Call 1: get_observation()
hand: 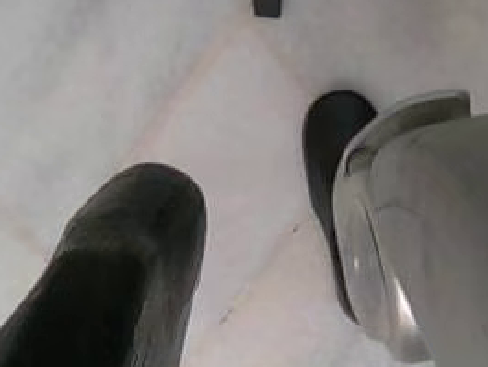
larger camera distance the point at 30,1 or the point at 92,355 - The point at 30,1
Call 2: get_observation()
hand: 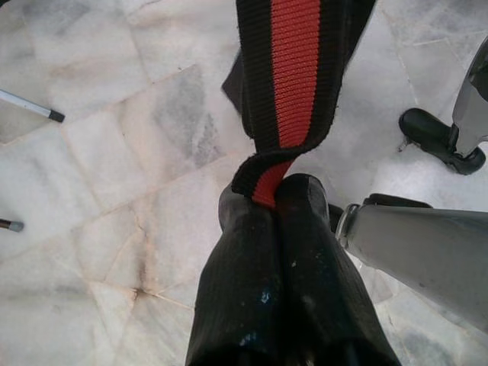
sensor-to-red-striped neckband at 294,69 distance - 6.7 centimeters
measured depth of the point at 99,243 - 79.2 centimeters
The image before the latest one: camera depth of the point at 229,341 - 63.7 centimeters
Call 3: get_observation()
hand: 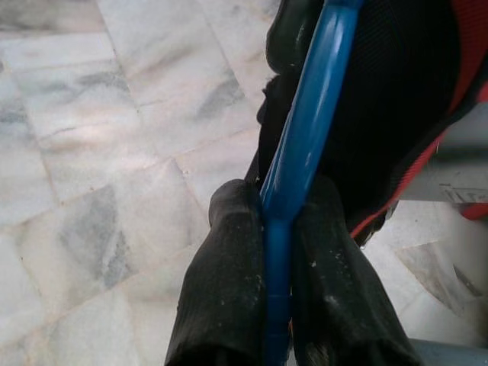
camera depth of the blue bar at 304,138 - 6.8 centimeters
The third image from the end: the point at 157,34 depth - 61.4 centimeters
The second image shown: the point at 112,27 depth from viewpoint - 81.9 centimeters
